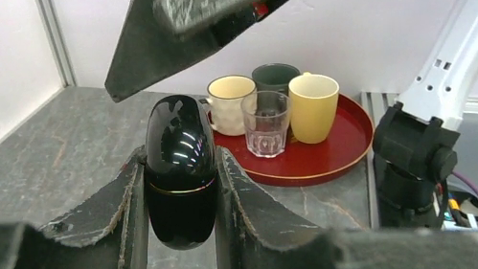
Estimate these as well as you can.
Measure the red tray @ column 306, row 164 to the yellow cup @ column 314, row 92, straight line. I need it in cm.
12.3

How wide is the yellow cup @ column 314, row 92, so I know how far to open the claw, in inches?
2.7

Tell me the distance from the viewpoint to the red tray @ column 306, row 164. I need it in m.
0.621

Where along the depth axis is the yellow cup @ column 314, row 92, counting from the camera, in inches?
25.2

